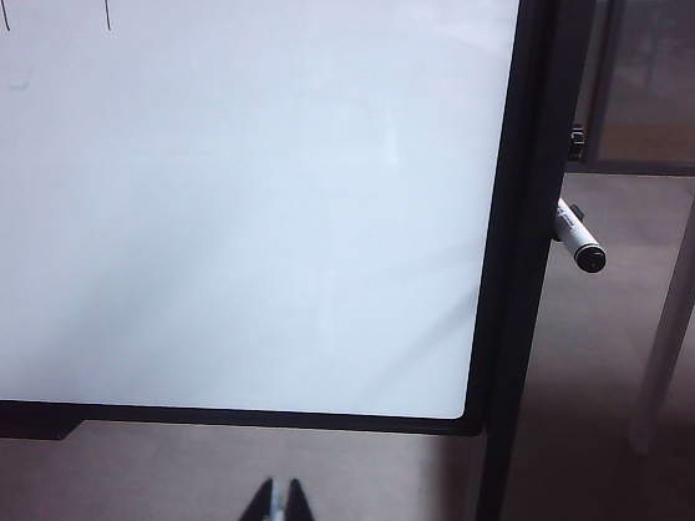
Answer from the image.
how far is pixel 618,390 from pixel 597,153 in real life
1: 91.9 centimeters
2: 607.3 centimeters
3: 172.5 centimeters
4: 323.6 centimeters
3
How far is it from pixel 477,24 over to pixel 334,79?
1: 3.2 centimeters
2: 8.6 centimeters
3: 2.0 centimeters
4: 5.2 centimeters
2
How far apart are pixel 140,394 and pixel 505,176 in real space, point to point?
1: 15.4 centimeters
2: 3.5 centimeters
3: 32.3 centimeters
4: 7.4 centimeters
3
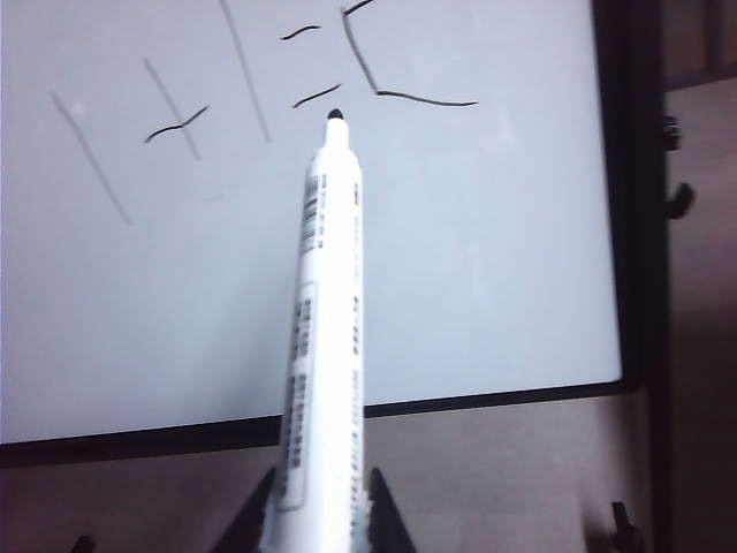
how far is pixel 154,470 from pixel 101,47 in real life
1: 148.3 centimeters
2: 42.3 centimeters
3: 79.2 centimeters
1
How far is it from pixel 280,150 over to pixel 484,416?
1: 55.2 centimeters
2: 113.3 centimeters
2
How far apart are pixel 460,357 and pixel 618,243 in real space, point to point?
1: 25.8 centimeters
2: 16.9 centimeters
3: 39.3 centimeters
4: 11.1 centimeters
2
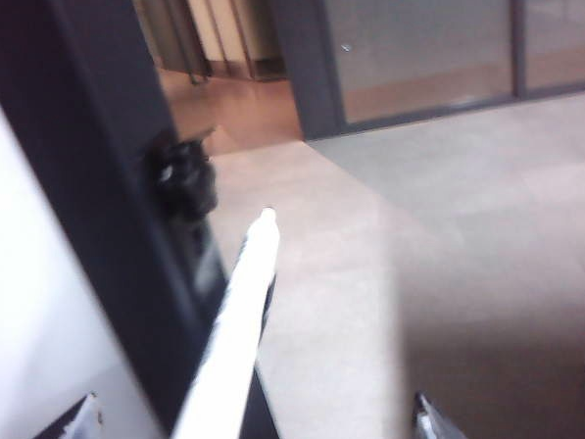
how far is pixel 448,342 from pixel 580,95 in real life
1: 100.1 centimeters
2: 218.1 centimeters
2
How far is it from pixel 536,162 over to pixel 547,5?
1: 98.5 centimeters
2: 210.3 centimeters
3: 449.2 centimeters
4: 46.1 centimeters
1
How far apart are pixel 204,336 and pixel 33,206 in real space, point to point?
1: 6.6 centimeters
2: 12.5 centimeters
1
